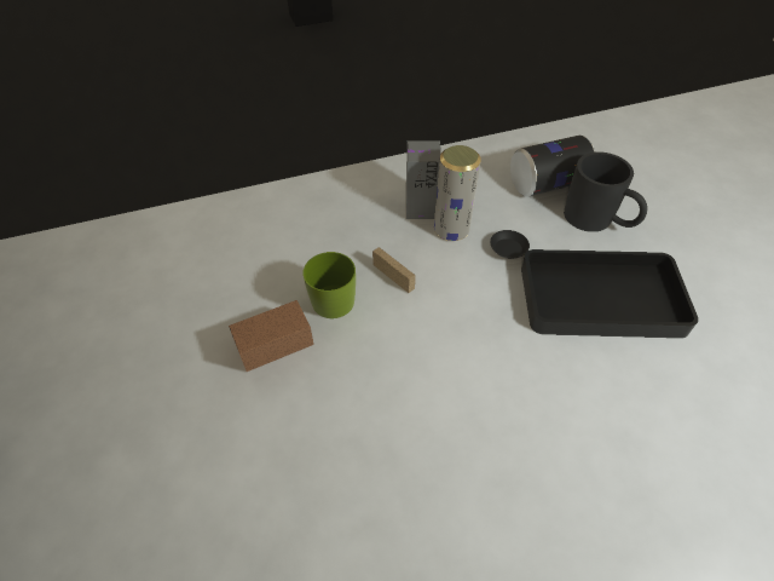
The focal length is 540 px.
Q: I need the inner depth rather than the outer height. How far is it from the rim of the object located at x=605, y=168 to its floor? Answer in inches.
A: 3
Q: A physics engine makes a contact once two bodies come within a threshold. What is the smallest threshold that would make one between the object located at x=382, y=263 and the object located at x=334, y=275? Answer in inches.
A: 2
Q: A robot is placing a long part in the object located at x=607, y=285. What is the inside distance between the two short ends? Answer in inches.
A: 8
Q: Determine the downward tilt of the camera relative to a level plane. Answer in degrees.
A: 51
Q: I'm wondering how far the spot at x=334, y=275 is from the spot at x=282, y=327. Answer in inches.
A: 5
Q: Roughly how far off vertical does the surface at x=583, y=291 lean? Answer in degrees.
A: 90
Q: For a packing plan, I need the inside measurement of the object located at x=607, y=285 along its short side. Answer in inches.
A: 4
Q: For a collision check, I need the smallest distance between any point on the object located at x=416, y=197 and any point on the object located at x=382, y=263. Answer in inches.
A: 4
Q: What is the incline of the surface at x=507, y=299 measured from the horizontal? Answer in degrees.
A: 0
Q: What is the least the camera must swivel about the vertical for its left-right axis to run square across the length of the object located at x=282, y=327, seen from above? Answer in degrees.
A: 64
